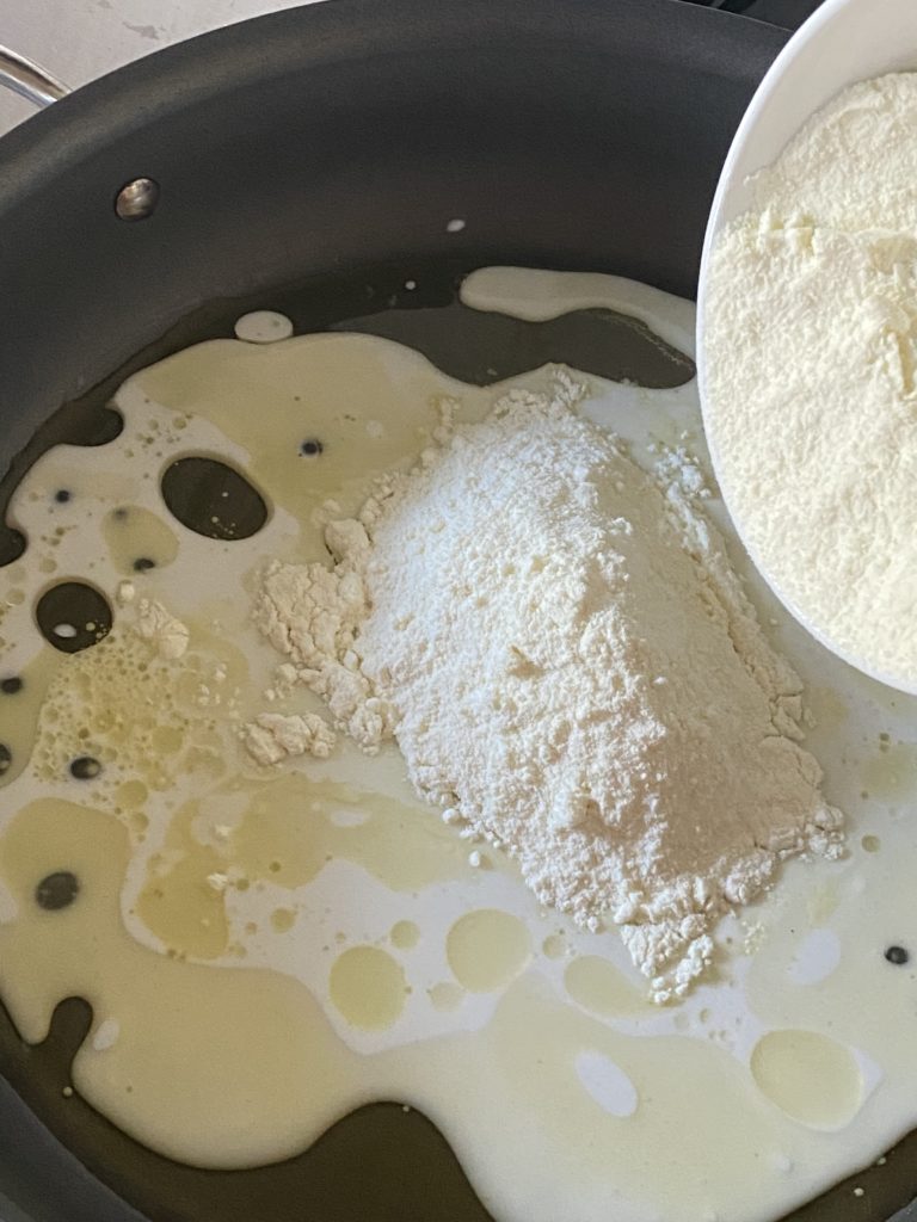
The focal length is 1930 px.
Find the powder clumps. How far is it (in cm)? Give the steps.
Location: (562, 674)
Edge pixels: (392, 479), (758, 889)
Size in the image = √((758 - 392)² + (889 - 479)²) = 550 px
Real size ≈ 12.5 cm
Distance from the camera = focal length · real size / size in the image = 1930 · 12.5 / 550 = 43.9 cm
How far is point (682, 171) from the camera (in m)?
0.499
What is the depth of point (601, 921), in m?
0.430
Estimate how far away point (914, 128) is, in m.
0.389
